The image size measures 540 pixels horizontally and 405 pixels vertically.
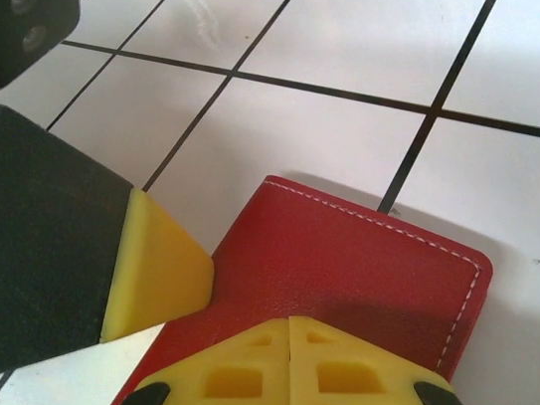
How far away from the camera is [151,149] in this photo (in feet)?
0.61

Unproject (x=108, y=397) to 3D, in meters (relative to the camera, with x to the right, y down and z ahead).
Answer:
(-0.053, 0.064, 0.131)

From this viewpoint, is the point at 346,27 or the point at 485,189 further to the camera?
the point at 346,27

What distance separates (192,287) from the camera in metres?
0.11

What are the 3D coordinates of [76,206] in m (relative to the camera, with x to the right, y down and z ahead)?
(-0.042, 0.001, 0.085)

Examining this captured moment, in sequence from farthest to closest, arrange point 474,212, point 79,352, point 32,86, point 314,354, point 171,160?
point 32,86
point 171,160
point 79,352
point 474,212
point 314,354

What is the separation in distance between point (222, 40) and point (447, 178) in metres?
0.14

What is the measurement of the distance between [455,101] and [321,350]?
0.11 meters

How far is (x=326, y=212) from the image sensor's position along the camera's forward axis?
115 millimetres

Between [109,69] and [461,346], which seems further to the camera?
[109,69]

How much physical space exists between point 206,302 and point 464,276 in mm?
72

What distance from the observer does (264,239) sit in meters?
0.12

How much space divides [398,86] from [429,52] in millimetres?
20

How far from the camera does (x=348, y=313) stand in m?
0.10

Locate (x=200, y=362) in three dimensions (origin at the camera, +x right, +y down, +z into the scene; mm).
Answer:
(-13, 29, 72)

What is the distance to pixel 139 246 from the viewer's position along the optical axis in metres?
0.09

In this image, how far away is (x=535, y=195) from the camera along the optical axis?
0.367 ft

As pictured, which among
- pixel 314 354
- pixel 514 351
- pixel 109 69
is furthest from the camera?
pixel 109 69

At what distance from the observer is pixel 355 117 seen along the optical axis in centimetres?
15.1

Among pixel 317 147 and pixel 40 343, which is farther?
pixel 317 147

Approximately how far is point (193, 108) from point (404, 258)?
130 millimetres

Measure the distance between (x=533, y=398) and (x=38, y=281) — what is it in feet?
0.37

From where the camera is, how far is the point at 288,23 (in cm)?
19.7
